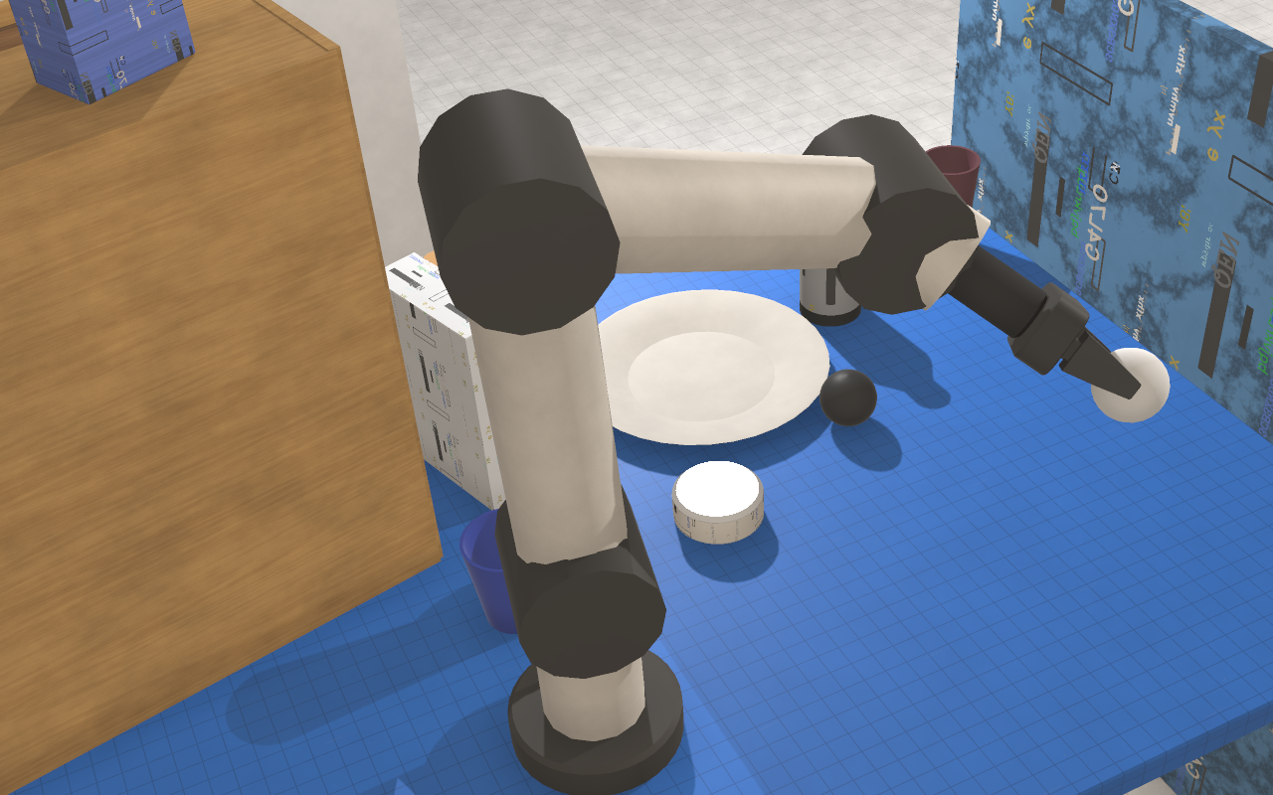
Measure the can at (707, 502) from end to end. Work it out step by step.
Real size ≈ 8.3 cm
Opposite edges: (672, 502), (763, 502)
Size in pixels = 763 − 672 = 91 px
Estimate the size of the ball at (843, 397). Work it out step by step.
Real size ≈ 5.5 cm
Opposite edges: (819, 397), (876, 397)
Size in pixels = 876 − 819 = 57 px
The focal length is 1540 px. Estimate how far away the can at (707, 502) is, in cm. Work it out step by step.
Depth = focal length × real size ÷ size in pixels = 1540 × 8.3 ÷ 91 = 140.5 cm
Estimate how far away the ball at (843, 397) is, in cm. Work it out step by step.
Depth = focal length × real size ÷ size in pixels = 1540 × 5.5 ÷ 57 = 148.6 cm
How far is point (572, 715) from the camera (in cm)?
119.2
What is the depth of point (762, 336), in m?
1.656
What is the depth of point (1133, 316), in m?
1.727
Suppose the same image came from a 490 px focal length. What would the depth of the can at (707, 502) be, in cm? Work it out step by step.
Depth = focal length × real size ÷ size in pixels = 490 × 8.3 ÷ 91 = 44.7 cm
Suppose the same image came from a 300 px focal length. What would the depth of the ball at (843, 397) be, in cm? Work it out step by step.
Depth = focal length × real size ÷ size in pixels = 300 × 5.5 ÷ 57 = 28.9 cm
